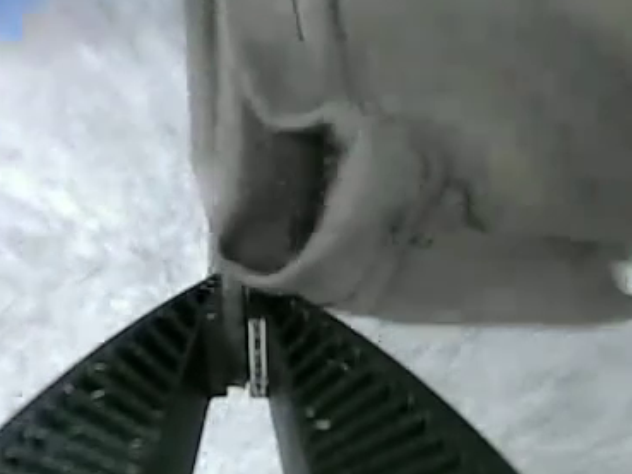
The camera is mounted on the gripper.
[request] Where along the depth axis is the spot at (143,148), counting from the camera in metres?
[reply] approximately 0.153 m
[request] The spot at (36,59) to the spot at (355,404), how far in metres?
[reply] approximately 0.090 m
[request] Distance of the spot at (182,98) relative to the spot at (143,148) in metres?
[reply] approximately 0.014 m
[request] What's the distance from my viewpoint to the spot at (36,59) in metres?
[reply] approximately 0.143 m
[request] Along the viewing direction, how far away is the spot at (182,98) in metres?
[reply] approximately 0.148 m
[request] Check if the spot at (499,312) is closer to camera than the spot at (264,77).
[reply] no
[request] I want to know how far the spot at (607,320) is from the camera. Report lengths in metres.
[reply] approximately 0.171 m
